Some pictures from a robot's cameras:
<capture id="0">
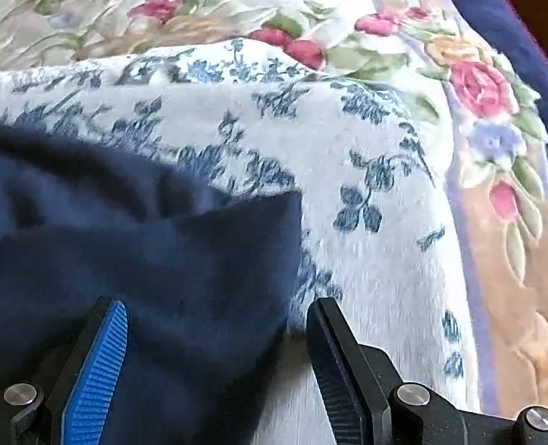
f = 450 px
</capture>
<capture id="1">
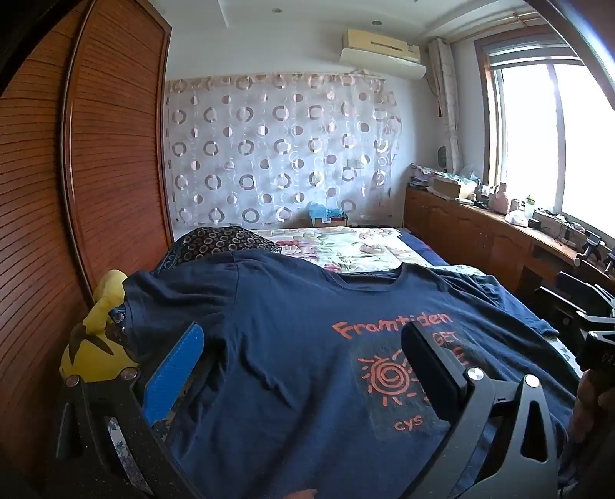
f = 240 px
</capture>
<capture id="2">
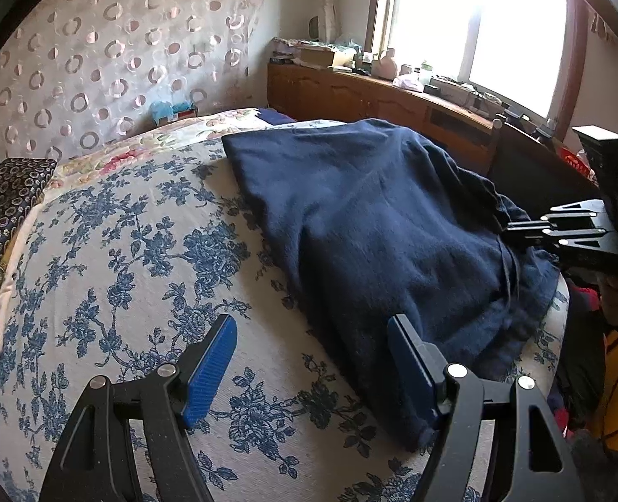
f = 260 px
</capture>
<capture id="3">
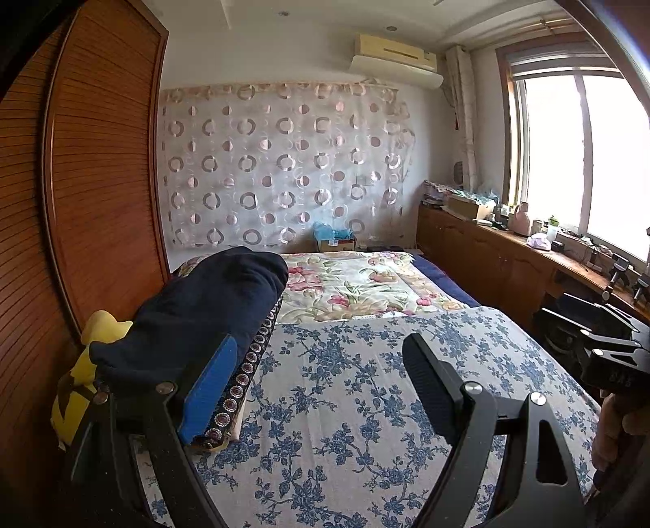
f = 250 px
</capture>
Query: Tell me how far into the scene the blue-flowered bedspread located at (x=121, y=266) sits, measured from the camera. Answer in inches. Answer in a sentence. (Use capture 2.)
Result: From the lens, the blue-flowered bedspread located at (x=121, y=266) is about 6.1 inches away.
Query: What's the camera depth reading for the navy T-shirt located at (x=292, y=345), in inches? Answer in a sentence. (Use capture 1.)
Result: The camera depth at the navy T-shirt located at (x=292, y=345) is 11.0 inches.
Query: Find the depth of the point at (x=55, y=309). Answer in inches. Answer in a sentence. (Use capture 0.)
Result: The point at (x=55, y=309) lies at roughly 4.6 inches from the camera.
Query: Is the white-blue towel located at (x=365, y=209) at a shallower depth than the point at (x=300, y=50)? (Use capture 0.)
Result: yes
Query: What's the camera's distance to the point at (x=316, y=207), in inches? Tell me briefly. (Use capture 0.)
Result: The point at (x=316, y=207) is at a depth of 5.7 inches.
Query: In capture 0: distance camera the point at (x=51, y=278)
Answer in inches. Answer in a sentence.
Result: The point at (x=51, y=278) has a depth from the camera of 4.8 inches.
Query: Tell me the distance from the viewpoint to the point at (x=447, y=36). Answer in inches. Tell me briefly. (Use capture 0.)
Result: The depth of the point at (x=447, y=36) is 24.2 inches.
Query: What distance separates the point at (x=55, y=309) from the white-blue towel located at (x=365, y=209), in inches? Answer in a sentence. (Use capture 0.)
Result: distance from the point at (x=55, y=309) to the white-blue towel located at (x=365, y=209) is roughly 3.9 inches
